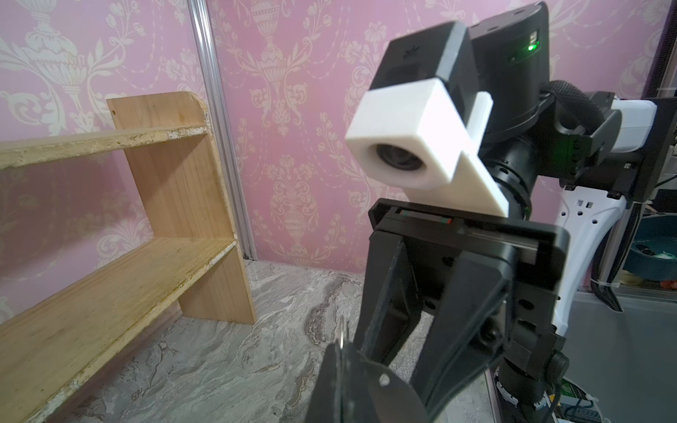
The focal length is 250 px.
How far does the point at <596, 374> lie from the point of view of this shot? Roughly is fine. roughly 17 inches
How far does the point at <288, 212> lie from the point of view of this shot? Roughly is fine. roughly 33 inches
How far does the point at <534, 347> lie from the point of view of this shot? Roughly is fine. roughly 13 inches
How far does the point at <302, 29> lie from the point of view of this shot? Roughly is fine. roughly 25 inches
How far does the point at <572, 409> lie from the point of view of this shot? Roughly is fine. roughly 15 inches
How far does the point at <505, 326> lie from the point of view of this shot? Roughly is fine. roughly 5 inches
In this picture, how far from the camera is the point at <233, 41>? Roughly is fine. roughly 27 inches
